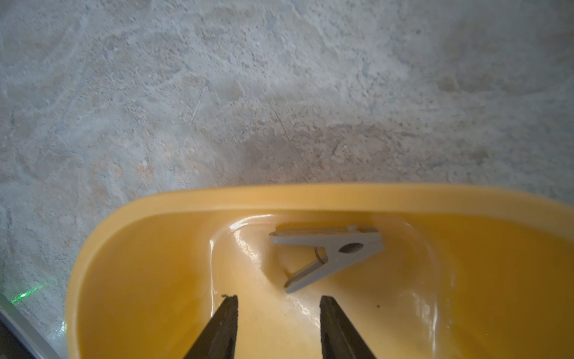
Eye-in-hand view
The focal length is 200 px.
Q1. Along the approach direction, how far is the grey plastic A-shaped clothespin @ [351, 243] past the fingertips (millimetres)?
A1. Roughly 18 millimetres.

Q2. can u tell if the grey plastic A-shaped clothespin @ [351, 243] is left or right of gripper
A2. Right.

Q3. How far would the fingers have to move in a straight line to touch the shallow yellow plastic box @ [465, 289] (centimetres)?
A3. Roughly 8.4 centimetres.

